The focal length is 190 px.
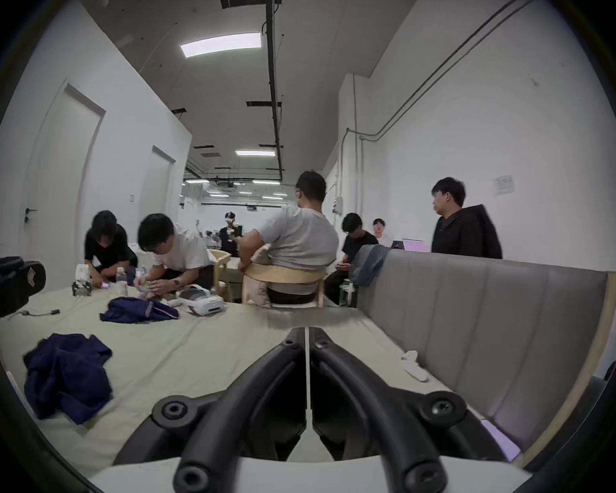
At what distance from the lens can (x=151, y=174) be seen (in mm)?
2481

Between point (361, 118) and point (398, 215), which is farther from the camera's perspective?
point (361, 118)

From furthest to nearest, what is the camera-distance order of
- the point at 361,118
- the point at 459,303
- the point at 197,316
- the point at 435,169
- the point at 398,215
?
the point at 361,118 → the point at 398,215 → the point at 435,169 → the point at 197,316 → the point at 459,303

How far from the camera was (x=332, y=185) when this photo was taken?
5.25 m

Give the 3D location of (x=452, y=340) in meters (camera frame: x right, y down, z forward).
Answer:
(0.402, 0.262, 0.393)

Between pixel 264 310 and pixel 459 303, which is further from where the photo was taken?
pixel 264 310

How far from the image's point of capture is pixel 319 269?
3.718ft

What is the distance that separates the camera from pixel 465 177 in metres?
1.50

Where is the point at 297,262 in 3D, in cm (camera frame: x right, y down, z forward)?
(-6.0, 9.0, 105.4)

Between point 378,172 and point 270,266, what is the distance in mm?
3591

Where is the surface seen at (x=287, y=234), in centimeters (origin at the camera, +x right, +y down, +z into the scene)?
(-11.0, -6.5, 100.6)

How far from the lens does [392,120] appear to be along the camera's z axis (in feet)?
9.63

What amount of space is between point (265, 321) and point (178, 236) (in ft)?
2.41

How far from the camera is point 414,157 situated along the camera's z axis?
2432 mm

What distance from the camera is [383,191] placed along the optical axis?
349.6cm

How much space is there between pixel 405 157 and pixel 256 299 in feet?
10.03

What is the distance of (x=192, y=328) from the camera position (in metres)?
0.64

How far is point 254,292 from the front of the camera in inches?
42.64

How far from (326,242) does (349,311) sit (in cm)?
42.3

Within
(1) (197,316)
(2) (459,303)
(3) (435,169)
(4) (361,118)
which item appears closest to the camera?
(2) (459,303)

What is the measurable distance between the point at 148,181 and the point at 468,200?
4.56 metres

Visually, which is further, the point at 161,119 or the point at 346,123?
the point at 346,123

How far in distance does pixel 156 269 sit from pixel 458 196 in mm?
2014
